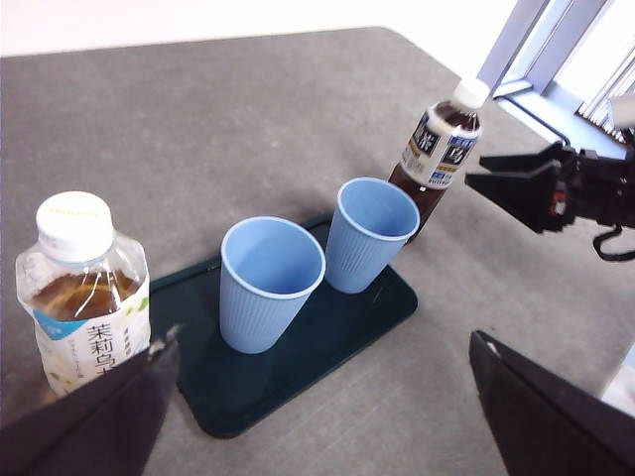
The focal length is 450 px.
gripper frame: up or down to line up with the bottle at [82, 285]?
down

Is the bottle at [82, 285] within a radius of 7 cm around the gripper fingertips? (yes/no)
no

